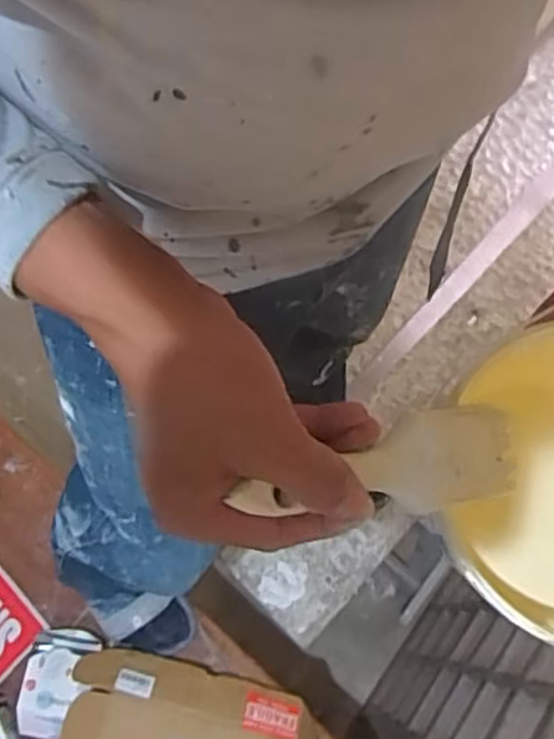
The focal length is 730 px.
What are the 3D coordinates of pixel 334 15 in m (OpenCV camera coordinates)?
(0.020, -0.123, 0.239)

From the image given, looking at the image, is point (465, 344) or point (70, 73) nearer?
point (70, 73)

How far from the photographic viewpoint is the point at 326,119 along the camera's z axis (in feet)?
0.905

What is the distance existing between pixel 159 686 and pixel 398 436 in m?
0.789

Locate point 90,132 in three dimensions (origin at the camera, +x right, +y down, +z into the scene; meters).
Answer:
(-0.080, -0.102, 0.296)

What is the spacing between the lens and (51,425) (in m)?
1.967

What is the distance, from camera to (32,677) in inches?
40.33

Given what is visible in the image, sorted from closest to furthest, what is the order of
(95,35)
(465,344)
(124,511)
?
1. (95,35)
2. (124,511)
3. (465,344)

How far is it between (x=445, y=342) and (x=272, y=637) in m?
1.027

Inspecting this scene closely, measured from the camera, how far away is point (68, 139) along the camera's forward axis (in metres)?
0.307

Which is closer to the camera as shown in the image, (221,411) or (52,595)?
(221,411)

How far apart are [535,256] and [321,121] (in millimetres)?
1206

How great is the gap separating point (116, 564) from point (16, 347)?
1.421 m

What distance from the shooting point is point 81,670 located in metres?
1.032

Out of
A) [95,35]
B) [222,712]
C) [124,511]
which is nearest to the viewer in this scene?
[95,35]

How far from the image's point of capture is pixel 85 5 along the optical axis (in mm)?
244

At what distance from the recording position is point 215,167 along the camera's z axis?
29.2cm

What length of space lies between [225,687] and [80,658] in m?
0.201

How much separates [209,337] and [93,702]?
883 millimetres

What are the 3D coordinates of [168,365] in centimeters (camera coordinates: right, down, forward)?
(-4.2, -0.3, 28.0)

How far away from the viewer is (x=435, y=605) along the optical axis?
1790mm

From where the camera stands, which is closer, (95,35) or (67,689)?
(95,35)

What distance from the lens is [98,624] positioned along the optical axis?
1.067m
